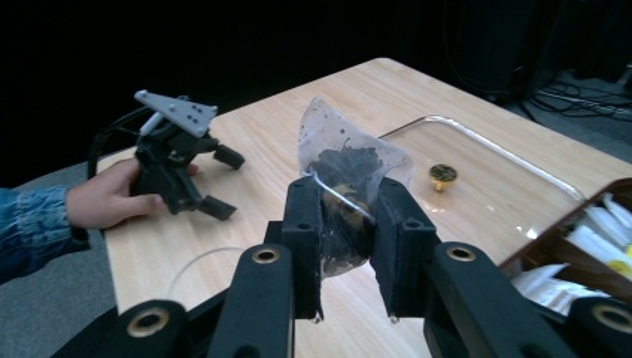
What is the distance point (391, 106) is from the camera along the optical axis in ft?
1.831

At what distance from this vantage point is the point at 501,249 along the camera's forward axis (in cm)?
33.6

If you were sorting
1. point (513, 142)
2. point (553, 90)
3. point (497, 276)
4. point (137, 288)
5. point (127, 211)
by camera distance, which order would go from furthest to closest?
point (553, 90) > point (513, 142) > point (127, 211) > point (137, 288) > point (497, 276)

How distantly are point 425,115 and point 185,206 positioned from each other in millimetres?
391

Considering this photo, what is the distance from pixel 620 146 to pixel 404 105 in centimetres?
149.4

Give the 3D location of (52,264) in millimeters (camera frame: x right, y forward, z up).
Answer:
(-893, 1093, -293)

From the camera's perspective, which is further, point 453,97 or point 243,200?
point 453,97

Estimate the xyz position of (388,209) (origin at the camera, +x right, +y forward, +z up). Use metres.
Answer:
(0.019, 0.086, -0.008)

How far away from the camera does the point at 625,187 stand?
313mm

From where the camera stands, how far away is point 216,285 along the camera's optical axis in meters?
0.330

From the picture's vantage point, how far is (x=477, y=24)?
1.491 meters

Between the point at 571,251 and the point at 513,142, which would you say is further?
the point at 513,142

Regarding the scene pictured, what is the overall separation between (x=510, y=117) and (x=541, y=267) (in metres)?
0.315

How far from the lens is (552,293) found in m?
0.258

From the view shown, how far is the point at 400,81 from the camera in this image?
2.050ft

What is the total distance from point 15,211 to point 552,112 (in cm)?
206.1

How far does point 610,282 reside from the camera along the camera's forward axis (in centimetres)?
25.8
